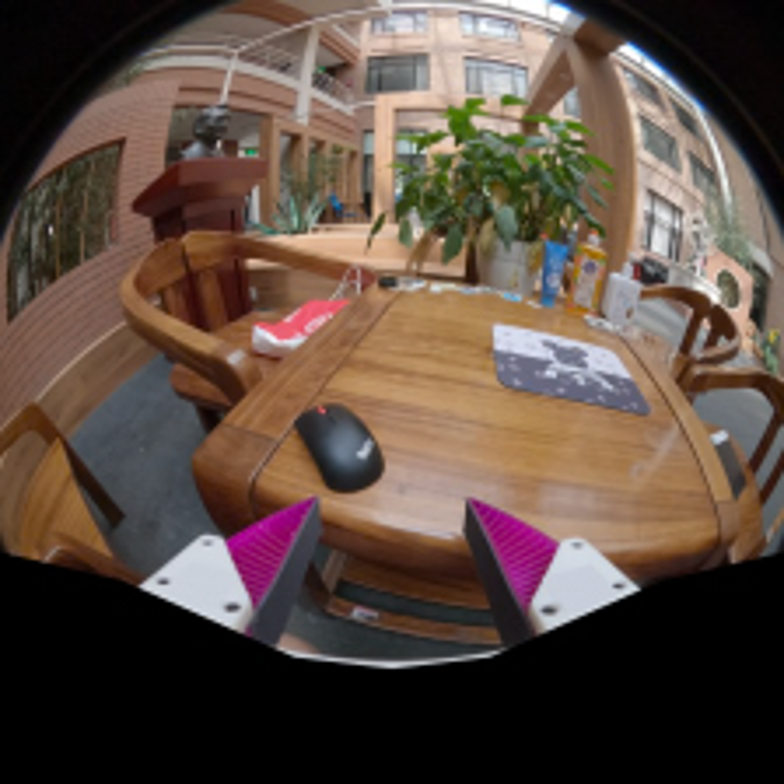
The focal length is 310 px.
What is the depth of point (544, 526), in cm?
20.5
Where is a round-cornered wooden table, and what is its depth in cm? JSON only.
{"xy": [474, 393], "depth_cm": 35.3}
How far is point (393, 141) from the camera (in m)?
3.551
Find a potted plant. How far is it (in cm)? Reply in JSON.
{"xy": [484, 183], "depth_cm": 86.2}
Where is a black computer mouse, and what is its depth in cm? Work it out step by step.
Location: (341, 446)
Edge pixels: (316, 460), (368, 431)
Apparent size = sqrt((368 - 316)**2 + (460 - 431)**2) = 60 px
Physical size ~ 5.0 cm
Depth = focal length * physical size / apparent size = 310 * 5.0 / 60 = 25.8 cm
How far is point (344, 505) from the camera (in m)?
0.225
